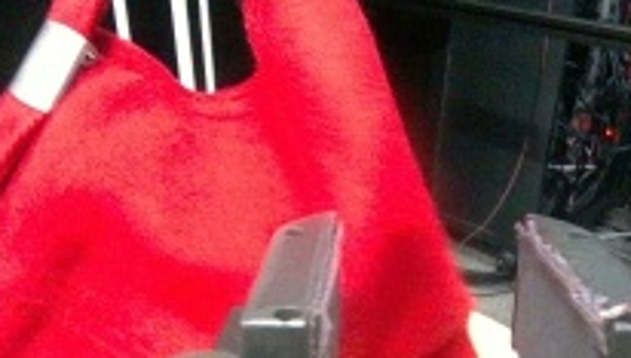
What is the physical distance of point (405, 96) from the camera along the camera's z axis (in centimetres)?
172.9

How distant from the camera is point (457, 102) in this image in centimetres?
176.6

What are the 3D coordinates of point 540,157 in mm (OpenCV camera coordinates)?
(582, -55, 1690)

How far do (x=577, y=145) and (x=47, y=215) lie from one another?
198.3 cm

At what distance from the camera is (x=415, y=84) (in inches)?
67.06

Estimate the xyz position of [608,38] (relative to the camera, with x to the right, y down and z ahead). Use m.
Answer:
(0.510, -0.245, 1.148)

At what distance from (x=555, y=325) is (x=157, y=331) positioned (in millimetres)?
115

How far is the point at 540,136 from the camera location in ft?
5.45

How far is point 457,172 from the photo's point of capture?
1854 millimetres

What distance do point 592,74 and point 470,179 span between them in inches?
20.32

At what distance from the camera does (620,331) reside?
7.0 cm

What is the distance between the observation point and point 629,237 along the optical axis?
2066mm

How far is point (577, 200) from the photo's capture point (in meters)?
2.00

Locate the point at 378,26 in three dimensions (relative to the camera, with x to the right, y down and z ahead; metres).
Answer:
(0.160, -0.378, 1.690)

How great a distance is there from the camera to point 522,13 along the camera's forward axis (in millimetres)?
1273

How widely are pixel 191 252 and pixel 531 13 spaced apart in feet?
3.99

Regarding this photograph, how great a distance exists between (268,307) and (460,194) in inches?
72.92

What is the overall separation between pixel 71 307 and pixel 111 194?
32 millimetres
